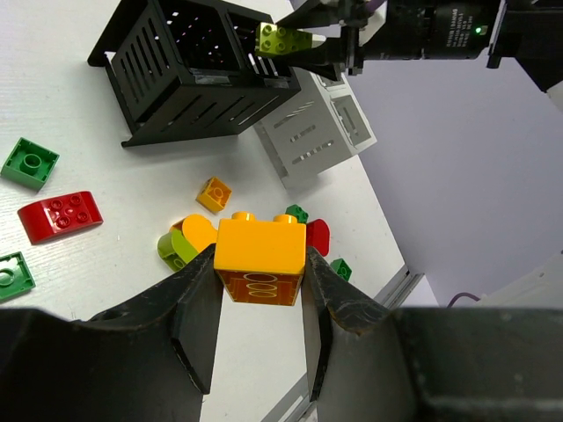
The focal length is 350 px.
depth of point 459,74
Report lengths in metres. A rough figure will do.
0.68 meters
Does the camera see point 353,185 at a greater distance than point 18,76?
yes
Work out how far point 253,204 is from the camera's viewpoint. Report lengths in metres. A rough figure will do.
0.50 meters
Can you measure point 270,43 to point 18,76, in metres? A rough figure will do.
0.25 meters
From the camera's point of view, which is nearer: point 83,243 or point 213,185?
point 83,243
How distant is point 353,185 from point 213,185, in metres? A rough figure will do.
0.38 meters
